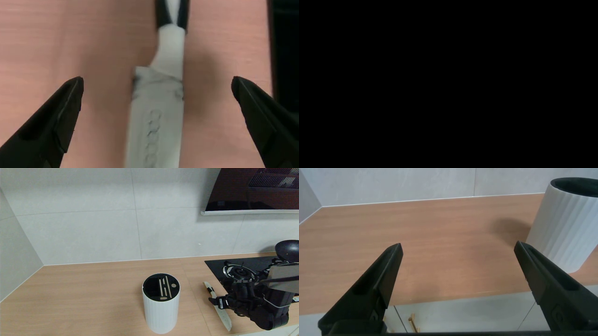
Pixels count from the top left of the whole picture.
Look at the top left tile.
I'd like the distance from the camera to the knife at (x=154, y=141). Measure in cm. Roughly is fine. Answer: Approx. 16 cm
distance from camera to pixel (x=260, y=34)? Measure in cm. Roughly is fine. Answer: Approx. 20 cm
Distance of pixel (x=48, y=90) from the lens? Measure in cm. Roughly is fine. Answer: Approx. 18 cm
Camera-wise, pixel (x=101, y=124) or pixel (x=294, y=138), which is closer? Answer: Pixel (x=294, y=138)
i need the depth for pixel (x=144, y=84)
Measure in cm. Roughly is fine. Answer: Approx. 17 cm
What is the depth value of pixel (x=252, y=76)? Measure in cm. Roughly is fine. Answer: Approx. 19 cm
